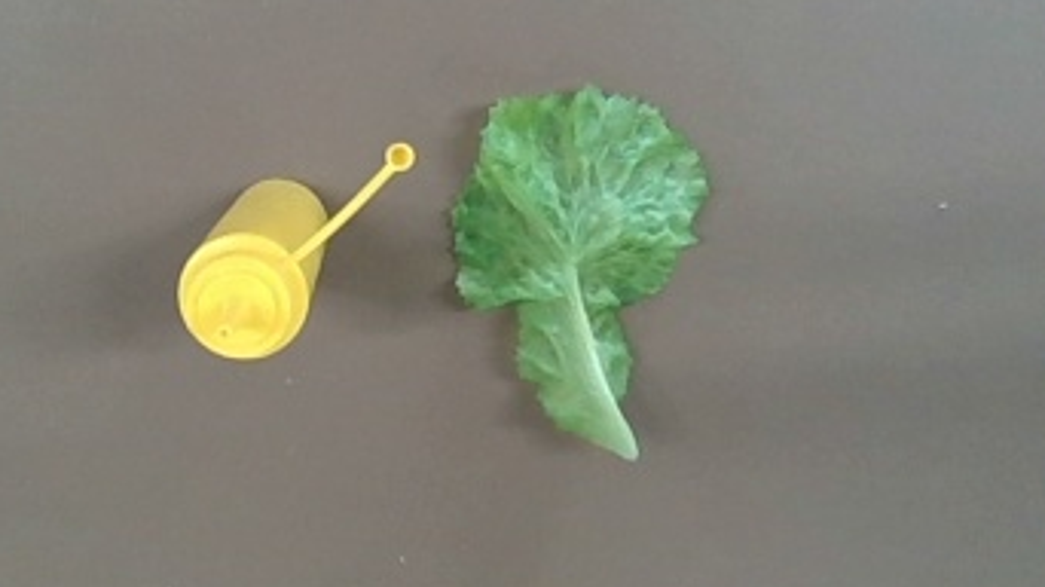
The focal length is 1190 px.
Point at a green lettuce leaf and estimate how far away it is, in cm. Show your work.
Pixel: (585, 191)
Endpoints: (531, 381), (609, 95)
Size in pixels = √((609 - 531)² + (381 - 95)²) = 296 px
True size ≈ 13.9 cm
Distance from the camera = focal length × true size / size in pixels = 1190 × 13.9 / 296 = 55.9 cm
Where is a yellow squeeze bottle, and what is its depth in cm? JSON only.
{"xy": [252, 273], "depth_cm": 41.9}
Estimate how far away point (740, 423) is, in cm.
58.4
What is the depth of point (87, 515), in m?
0.600
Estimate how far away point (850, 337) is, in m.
0.575
